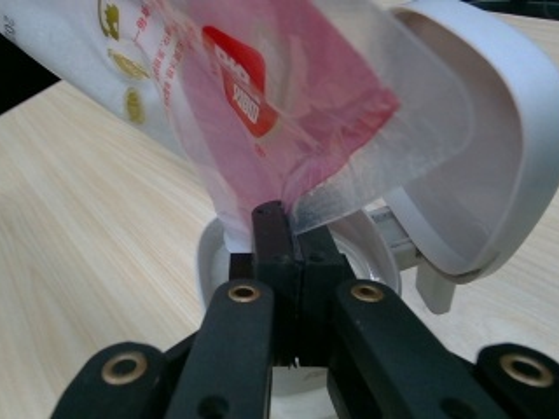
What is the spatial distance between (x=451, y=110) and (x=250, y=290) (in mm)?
58

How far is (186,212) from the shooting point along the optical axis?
318 millimetres

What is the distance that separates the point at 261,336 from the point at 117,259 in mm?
268

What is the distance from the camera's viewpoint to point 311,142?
0.115 meters

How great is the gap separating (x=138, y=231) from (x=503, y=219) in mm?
279

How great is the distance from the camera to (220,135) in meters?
0.137

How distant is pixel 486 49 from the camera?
8.6cm

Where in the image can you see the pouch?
[264,96]

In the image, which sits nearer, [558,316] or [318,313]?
[318,313]

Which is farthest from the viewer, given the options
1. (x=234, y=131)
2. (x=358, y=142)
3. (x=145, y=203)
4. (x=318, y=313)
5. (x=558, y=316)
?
(x=145, y=203)

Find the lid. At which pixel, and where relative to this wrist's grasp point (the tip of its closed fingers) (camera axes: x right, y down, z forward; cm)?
[503,149], offset (5.2, -2.0, -2.1)

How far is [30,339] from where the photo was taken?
0.853ft

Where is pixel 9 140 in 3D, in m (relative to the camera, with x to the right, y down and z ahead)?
(-0.336, -0.086, 0.445)

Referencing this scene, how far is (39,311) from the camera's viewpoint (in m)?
0.275

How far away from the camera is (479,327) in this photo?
225mm

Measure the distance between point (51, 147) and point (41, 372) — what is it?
272 millimetres

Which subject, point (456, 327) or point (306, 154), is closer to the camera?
point (306, 154)

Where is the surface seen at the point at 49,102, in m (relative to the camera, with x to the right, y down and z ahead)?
(-0.312, -0.146, 0.490)

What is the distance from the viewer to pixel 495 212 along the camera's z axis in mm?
102
